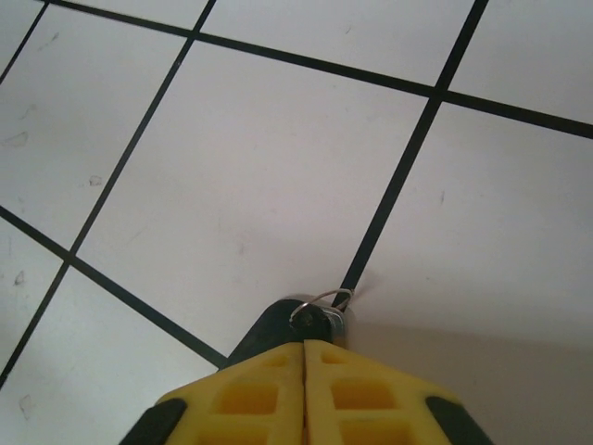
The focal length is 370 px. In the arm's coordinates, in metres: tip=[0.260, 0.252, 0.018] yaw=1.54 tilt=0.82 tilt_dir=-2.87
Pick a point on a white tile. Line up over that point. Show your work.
White tile: pixel (400, 39)
Spot straight below the gripper: (313, 360)
Offset right in the image ≈ 0.033 m
Offset up in the image ≈ 0.097 m
Image right, in the arm's axes = (cos(yaw), sin(yaw)) = (cos(1.54), sin(1.54)) = (0.031, 1.000)
Image up, in the arm's axes = (-sin(yaw), cos(yaw)) = (-1.000, 0.031)
Move = offset right × image right + offset up × image up = 0.033 × (0.031, 1.000) + 0.097 × (-1.000, 0.031) = (-0.096, 0.036) m
Goal = tip + move = (0.260, 0.252) + (-0.096, 0.036) = (0.164, 0.288) m
Distance to move = √((-0.096)² + 0.036²) = 0.103 m
Lined up already (within 0.02 m)? 0.103 ≥ 0.02, so no
